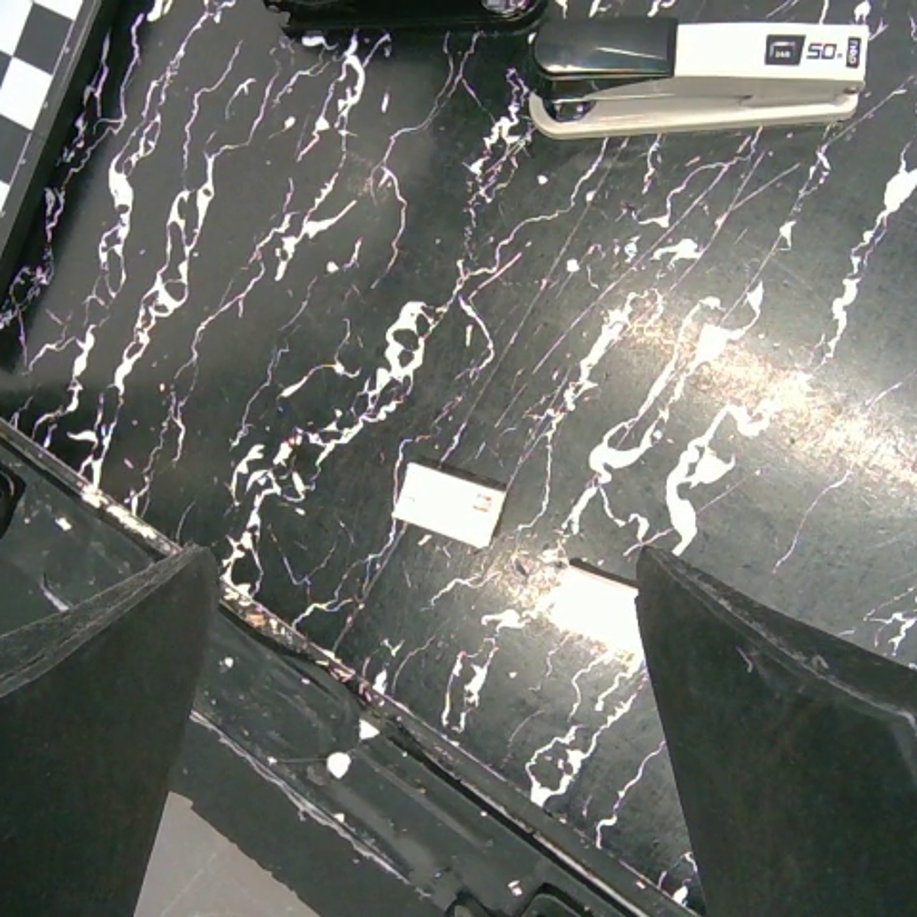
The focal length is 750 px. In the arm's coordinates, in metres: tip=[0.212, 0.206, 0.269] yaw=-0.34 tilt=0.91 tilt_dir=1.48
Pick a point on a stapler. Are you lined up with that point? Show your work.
Stapler: at (652, 75)
Going straight down, the gripper lands at: (579, 506)
Error right in the picture: about 0.039 m
Error up in the picture: about 0.192 m
Picture right, in the arm's axes = (cos(yaw), sin(yaw)) = (cos(-0.34), sin(-0.34)) = (0.943, -0.333)
Picture up, in the arm's axes = (-sin(yaw), cos(yaw)) = (0.333, 0.943)
Move = error right * picture right + error up * picture up = 0.039 * (0.943, -0.333) + 0.192 * (0.333, 0.943) = (0.101, 0.168) m
Target = tip + move = (0.212, 0.206) + (0.101, 0.168) = (0.313, 0.374) m
Length of the move = sqrt(0.101^2 + 0.168^2) = 0.196 m
Lined up (within 0.02 m)? 0.196 >= 0.02, so no
